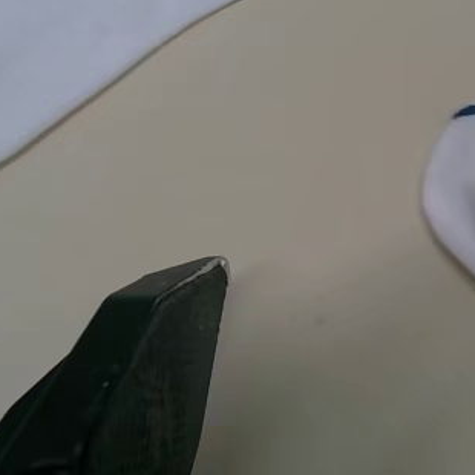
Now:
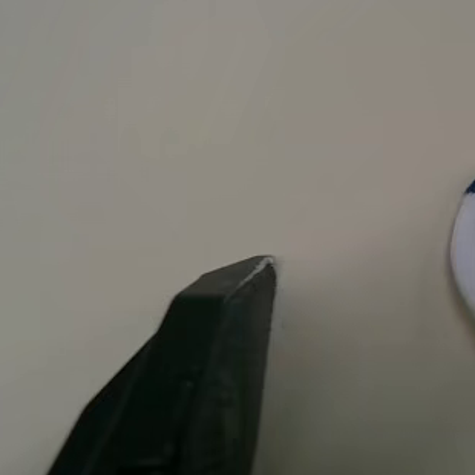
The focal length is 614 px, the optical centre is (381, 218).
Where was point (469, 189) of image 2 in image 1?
moved
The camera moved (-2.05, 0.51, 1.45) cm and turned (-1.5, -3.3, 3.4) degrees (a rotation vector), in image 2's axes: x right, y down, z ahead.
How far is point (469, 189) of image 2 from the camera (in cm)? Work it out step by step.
Match in image 1: it moved, so can't triangulate
Depth ≈ 11.8 cm
